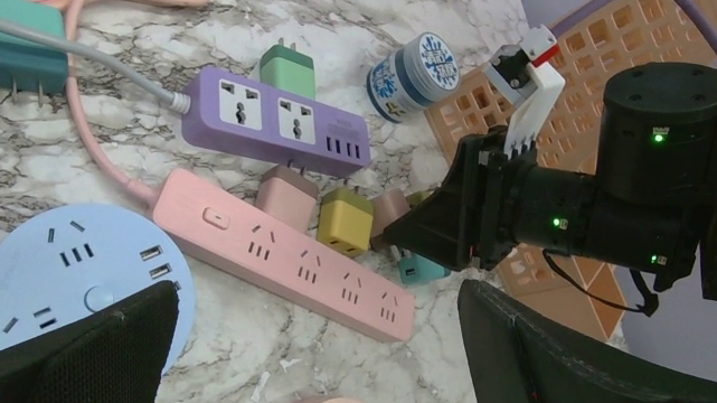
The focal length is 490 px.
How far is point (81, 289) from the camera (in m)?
0.253
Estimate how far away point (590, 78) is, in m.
0.434
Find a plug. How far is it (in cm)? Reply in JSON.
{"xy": [289, 193], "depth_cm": 36.2}
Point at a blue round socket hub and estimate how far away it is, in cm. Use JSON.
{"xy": [87, 252], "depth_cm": 26.0}
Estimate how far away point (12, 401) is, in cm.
7.2
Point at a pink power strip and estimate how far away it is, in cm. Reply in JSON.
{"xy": [226, 232], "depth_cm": 31.8}
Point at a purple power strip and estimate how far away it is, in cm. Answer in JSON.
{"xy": [248, 120], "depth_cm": 35.1}
